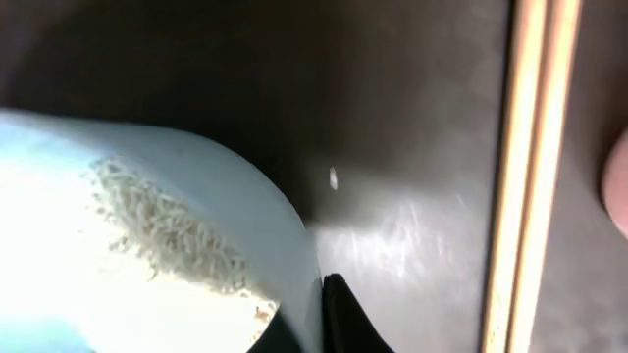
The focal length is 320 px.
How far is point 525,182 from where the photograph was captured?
10.7cm

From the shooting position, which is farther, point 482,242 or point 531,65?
point 482,242

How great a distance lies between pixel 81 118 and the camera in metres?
0.106

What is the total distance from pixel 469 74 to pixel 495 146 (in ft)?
0.085

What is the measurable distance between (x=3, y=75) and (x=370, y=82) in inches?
4.67

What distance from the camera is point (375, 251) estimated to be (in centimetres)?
12.0

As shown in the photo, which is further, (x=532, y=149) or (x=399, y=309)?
(x=399, y=309)

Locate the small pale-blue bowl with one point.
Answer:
[147,245]

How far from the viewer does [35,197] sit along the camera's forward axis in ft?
0.339

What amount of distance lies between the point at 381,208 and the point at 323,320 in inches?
1.93

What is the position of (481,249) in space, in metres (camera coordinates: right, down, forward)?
(0.062, 0.027, 0.119)

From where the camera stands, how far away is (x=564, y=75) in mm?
96

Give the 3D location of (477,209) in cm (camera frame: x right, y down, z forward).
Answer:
(5.8, 1.1, 11.4)

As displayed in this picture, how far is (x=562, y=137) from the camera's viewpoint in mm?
104

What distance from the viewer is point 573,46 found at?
9.5 centimetres

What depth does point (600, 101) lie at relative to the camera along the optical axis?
0.328ft

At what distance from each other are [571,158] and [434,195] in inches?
1.84
